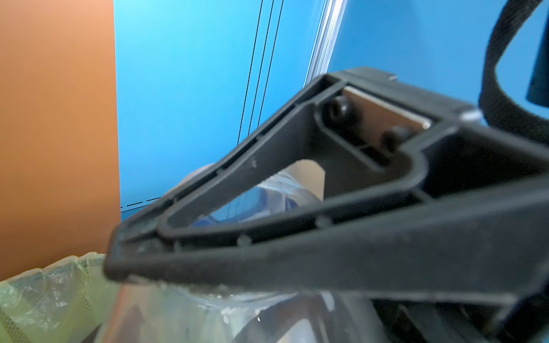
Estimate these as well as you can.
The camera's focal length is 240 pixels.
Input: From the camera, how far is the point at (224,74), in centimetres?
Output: 56.2 cm.
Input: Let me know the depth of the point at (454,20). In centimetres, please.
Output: 60.6 cm.
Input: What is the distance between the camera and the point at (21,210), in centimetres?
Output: 34.3 cm.
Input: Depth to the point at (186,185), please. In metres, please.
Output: 0.068 m.
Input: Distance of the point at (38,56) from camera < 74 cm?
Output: Yes.
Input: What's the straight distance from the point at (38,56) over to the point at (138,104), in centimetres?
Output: 15.4 cm.
